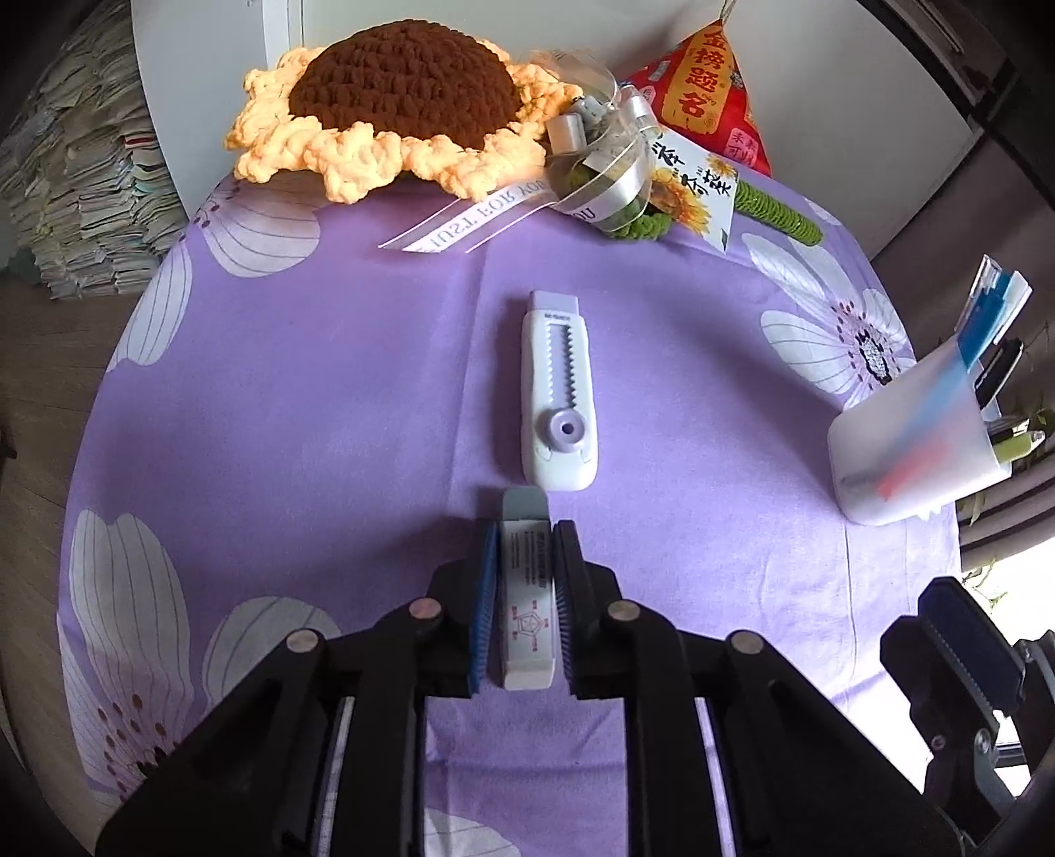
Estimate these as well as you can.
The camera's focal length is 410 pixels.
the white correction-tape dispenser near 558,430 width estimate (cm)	2.5
